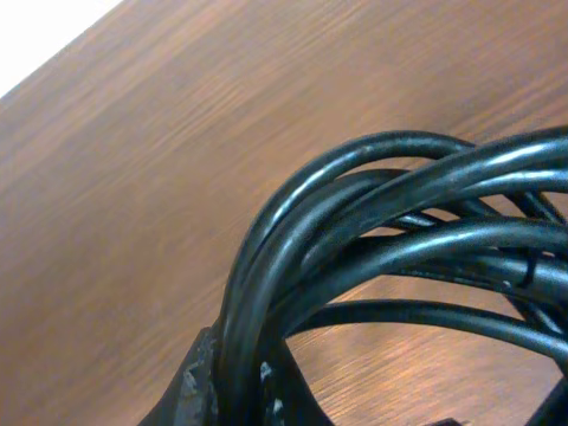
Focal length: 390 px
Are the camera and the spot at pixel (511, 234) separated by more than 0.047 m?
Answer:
yes
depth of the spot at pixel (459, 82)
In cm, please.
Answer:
I'd say 27.2 cm.
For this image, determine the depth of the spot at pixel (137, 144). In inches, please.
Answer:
Close to 13.9 in.
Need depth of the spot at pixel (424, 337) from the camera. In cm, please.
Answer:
Estimated at 22.7 cm.
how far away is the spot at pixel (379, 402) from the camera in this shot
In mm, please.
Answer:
It's about 224 mm away.
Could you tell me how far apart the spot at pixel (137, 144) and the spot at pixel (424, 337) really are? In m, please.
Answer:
Around 0.286 m, point to point.
